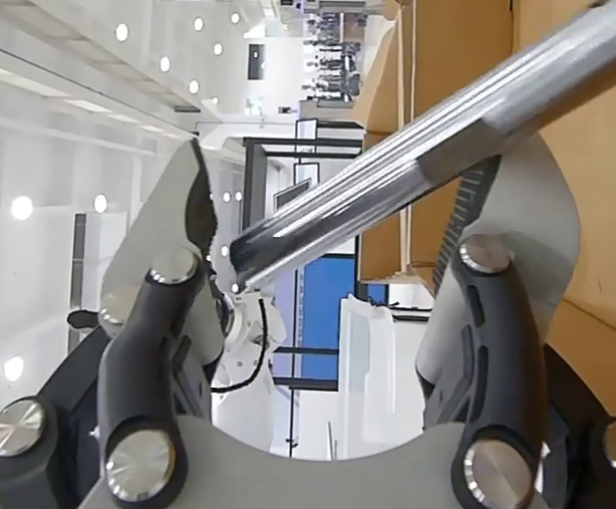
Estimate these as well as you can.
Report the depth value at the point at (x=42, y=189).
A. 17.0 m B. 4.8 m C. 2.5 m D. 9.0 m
B.
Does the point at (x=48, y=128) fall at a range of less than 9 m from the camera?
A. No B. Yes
B.
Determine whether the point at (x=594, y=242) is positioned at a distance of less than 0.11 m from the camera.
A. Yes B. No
B.
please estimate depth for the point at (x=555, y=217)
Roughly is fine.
0.1 m.
